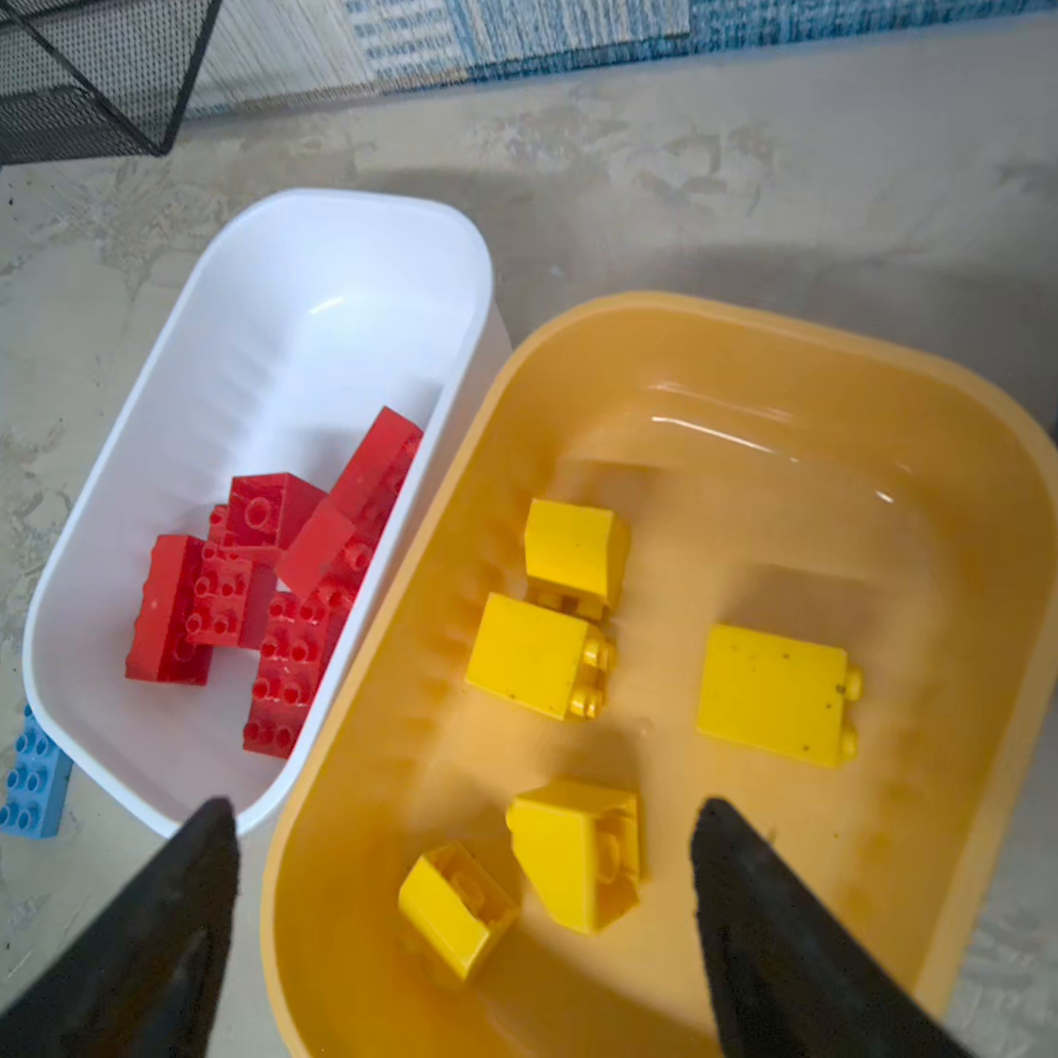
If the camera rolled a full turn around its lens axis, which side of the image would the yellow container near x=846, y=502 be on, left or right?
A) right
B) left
A) right
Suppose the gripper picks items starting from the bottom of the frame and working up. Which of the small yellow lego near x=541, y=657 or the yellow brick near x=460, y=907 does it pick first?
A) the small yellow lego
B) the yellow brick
B) the yellow brick
